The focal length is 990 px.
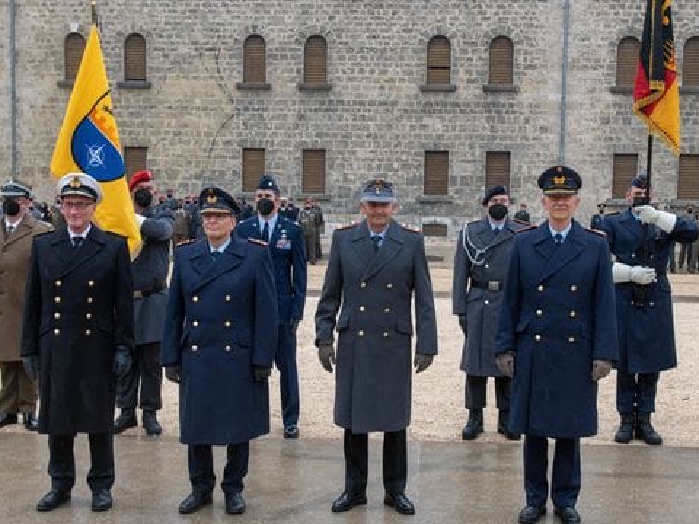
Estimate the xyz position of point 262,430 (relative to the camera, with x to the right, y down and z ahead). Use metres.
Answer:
(-0.53, 1.04, 6.11)

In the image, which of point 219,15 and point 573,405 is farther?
point 219,15

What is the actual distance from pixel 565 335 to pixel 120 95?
26029 millimetres

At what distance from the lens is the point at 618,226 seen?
25.6ft

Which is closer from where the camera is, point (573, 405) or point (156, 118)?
point (573, 405)

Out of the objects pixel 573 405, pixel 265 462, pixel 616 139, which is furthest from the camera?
pixel 616 139

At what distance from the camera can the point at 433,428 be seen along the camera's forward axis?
831 centimetres

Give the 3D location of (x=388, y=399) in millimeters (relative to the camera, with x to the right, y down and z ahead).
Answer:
(239, 851, 6093)

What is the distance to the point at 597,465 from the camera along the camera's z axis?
23.4 feet

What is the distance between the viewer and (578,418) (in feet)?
19.1

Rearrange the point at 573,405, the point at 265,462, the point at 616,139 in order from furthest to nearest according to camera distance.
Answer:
the point at 616,139
the point at 265,462
the point at 573,405

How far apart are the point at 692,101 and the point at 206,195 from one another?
25.3 meters

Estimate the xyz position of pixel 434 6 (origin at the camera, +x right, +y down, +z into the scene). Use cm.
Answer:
(250, -750, 2891)

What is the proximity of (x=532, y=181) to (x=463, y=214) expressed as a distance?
7.43ft

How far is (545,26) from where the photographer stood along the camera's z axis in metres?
28.8

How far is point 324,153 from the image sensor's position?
1175 inches

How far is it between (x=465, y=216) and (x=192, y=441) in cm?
2422

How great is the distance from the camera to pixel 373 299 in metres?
6.12

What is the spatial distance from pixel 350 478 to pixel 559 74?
2447 cm

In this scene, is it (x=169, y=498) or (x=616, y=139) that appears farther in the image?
(x=616, y=139)

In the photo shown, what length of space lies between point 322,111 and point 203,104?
3.62 metres

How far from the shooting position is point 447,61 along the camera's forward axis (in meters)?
29.2

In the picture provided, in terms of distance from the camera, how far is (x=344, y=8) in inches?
1147
